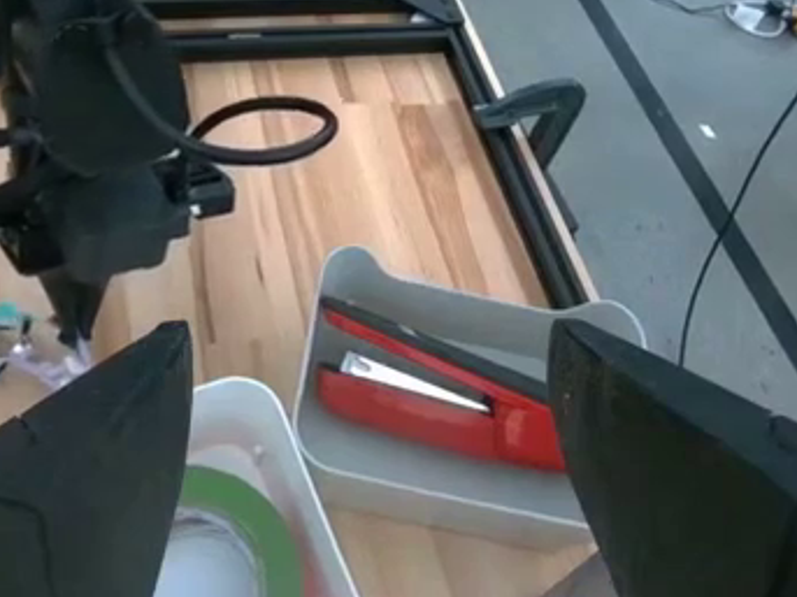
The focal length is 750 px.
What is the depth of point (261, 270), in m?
0.524
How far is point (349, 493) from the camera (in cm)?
40.3
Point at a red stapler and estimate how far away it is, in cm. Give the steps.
Location: (403, 384)
Edges: (421, 439), (457, 346)
Size in pixels = √((457 - 421)² + (439 - 346)²) = 100 px
True size ≈ 5.9 cm
Distance = focal length · true size / size in pixels = 750 · 5.9 / 100 = 44.2 cm
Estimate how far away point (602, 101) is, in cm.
195.3
